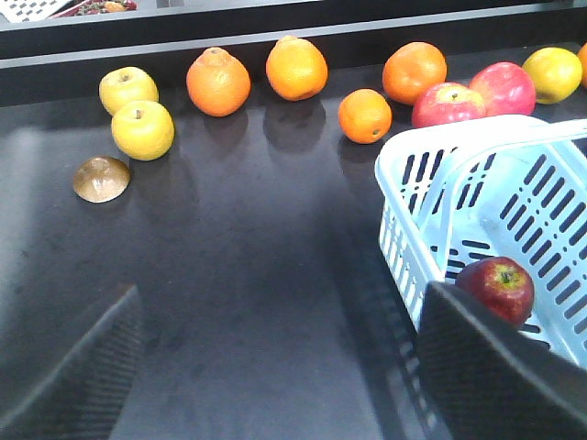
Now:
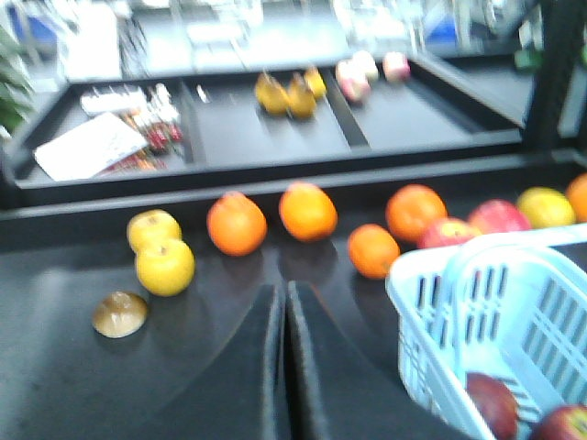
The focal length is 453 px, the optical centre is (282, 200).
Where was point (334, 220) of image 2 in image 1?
[324, 78]
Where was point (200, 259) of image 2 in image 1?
[180, 120]
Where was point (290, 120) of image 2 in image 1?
out of view
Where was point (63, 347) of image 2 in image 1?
[47, 213]
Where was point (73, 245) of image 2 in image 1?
[42, 101]
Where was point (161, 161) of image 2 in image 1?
[131, 1]
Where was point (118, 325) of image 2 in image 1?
[100, 191]
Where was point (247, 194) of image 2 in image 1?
[229, 46]
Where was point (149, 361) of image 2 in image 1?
[136, 228]
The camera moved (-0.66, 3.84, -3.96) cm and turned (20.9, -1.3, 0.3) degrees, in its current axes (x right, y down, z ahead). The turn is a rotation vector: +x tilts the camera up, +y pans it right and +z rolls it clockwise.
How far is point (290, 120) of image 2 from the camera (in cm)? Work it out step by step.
In image 1: out of view, so can't triangulate
Depth ≈ 123.9 cm
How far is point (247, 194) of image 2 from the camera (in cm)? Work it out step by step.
In image 1: (229, 46)
Lens distortion: small
With the camera's turn undone = (229, 46) rotated by (-20.9, 1.3, -0.3) degrees = (242, 217)
Shift in y = 217 - 194 = 23 px
Pixels from centre = 217 - 200 = 17 px
Depth = (focal length · move down - pixels from centre · move ahead) / shift = (453 · 3.84 - 17 · (-3.96)) / 23 = (1739.52 - (-67.32)) / 23 = 1806.84 / 23 = 78.6 cm
